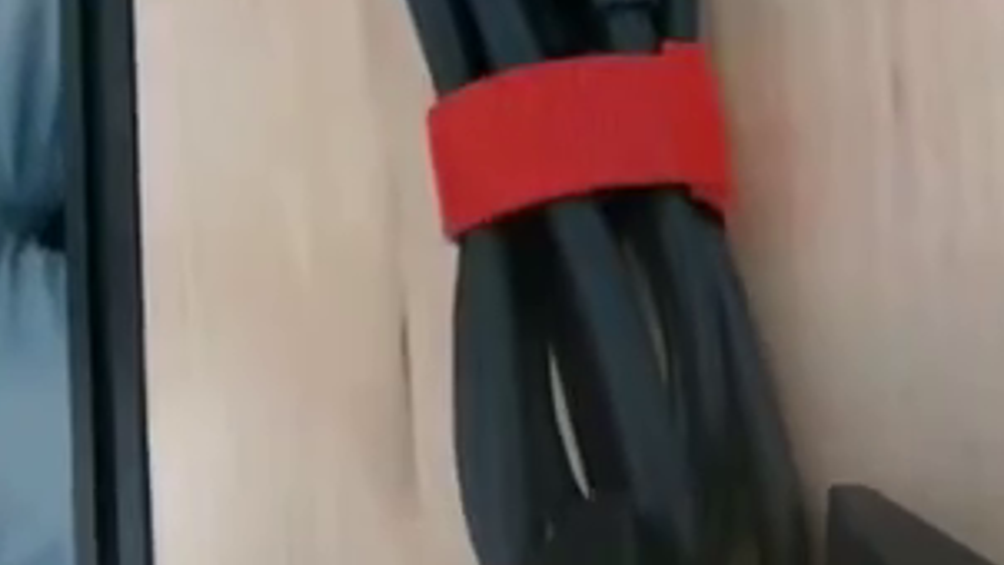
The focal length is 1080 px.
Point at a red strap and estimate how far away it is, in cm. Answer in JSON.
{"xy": [573, 141], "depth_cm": 9.9}
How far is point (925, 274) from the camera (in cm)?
10.5
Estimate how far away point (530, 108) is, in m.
0.10
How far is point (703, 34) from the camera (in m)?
0.12
